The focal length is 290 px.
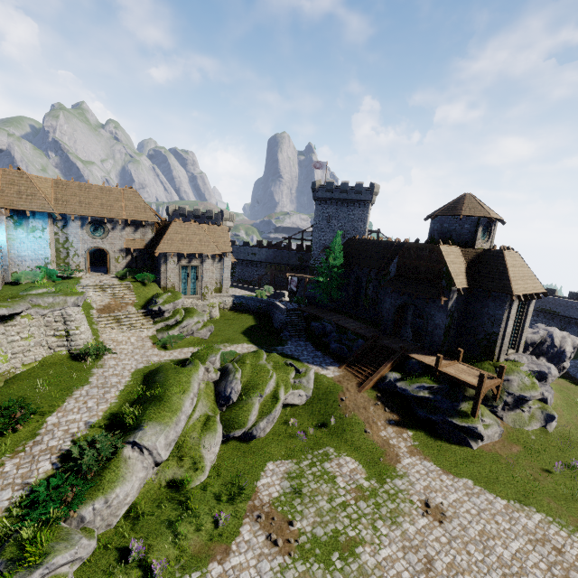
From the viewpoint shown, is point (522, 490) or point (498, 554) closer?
point (498, 554)

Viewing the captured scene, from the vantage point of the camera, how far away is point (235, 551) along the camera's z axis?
11.8 m

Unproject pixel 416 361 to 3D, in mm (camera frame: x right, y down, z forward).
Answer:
(10398, 5916, 23516)

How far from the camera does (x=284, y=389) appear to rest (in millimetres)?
20844

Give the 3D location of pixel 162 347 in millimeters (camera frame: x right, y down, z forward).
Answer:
(-10627, 4878, 24203)

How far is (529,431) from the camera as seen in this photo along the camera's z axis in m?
20.7

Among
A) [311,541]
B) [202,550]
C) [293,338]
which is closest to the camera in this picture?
[202,550]

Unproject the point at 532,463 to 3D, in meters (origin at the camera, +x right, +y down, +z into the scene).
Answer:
(15.40, 11.05, 18.28)

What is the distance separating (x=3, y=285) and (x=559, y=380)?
5323 cm

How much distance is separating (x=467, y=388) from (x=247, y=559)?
18.7 m

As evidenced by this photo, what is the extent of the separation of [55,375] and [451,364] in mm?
27606

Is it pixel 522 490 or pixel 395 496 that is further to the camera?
pixel 522 490

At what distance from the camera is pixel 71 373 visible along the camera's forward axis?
17375mm

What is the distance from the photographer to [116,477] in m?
12.2

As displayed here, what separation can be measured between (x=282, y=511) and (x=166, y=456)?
19.9ft

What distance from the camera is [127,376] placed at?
18891mm

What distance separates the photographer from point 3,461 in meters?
12.1

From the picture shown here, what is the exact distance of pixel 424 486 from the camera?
1583 cm

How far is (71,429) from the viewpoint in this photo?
46.0ft

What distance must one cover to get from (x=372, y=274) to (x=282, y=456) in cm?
2229

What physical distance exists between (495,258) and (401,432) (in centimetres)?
1614

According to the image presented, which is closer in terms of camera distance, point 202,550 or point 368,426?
point 202,550

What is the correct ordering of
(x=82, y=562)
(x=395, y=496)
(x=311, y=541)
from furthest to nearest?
(x=395, y=496) > (x=311, y=541) > (x=82, y=562)
